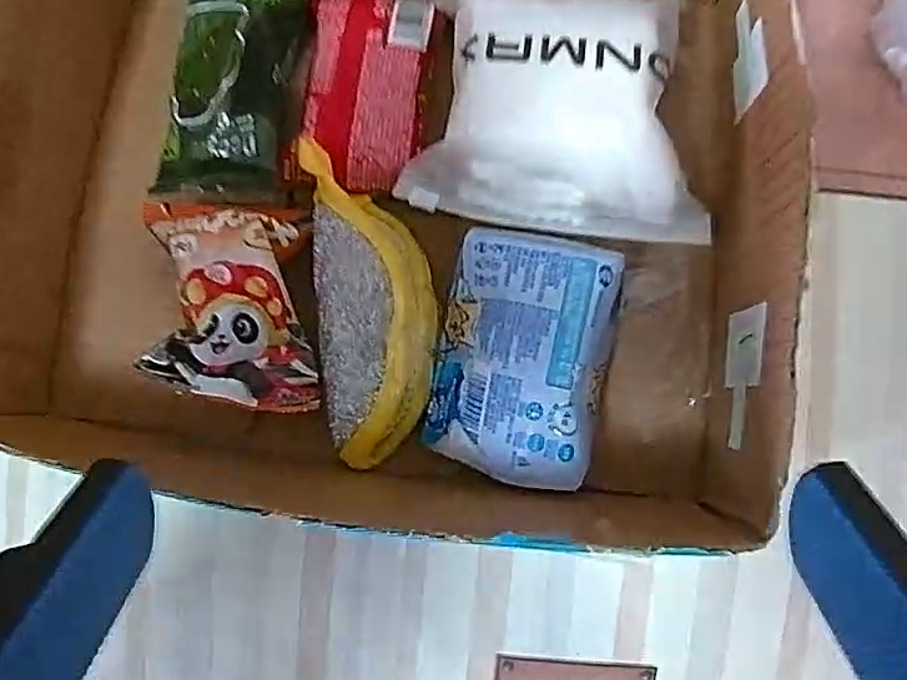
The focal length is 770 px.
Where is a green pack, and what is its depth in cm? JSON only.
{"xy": [235, 100], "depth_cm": 32.4}
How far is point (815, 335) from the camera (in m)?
0.322
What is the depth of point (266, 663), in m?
0.318
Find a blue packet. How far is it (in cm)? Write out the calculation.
Pixel: (525, 326)
Edges: (500, 479), (544, 237)
Apparent size = √((544 − 500)² + (479 − 237)²) = 246 px
Physical size ≈ 9.4 cm
Depth = focal length × physical size ÷ apparent size = 770 × 9.4 ÷ 246 = 29.4 cm
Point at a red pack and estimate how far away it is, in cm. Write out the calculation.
Pixel: (366, 72)
Edges: (308, 85), (419, 97)
Apparent size = √((419 − 308)² + (97 − 85)²) = 112 px
Physical size ≈ 4.9 cm
Depth = focal length × physical size ÷ apparent size = 770 × 4.9 ÷ 112 = 33.7 cm
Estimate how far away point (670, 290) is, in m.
0.326
